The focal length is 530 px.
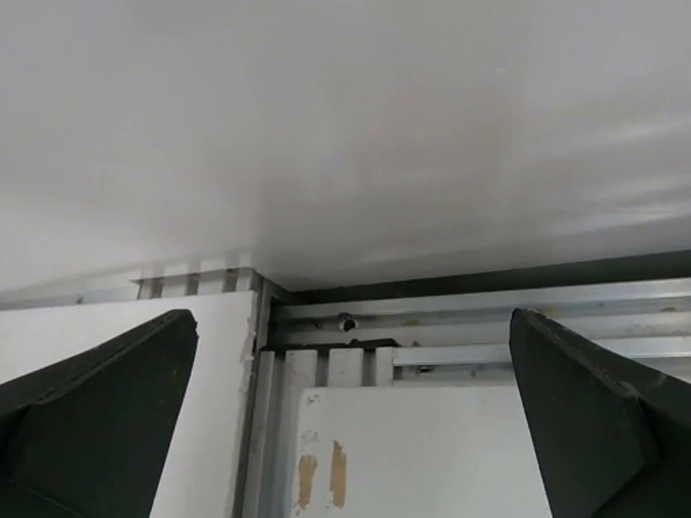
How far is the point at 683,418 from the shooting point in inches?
2.78

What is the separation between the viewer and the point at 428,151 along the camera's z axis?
0.22 meters

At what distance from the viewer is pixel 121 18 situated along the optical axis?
16.3 centimetres

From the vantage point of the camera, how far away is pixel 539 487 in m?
0.23

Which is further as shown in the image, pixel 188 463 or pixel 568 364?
pixel 188 463

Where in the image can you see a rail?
(542, 304)

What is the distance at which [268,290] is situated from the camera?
1.126 feet

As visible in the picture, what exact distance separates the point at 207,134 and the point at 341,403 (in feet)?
0.50

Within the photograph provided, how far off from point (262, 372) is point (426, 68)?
0.683ft

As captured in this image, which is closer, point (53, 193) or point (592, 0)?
point (592, 0)

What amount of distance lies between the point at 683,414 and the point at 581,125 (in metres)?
0.15

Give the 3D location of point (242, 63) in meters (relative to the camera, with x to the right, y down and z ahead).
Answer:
(-0.034, -0.065, 0.178)

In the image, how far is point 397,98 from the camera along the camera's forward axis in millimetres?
191

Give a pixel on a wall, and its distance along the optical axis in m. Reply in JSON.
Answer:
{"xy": [338, 94], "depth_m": 0.190}

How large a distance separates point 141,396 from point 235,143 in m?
0.13

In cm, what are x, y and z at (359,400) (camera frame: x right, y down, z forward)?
(0.7, 7.3, 27.9)

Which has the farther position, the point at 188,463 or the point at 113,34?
the point at 188,463

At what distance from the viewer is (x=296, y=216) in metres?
0.28

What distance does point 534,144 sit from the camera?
0.21 meters
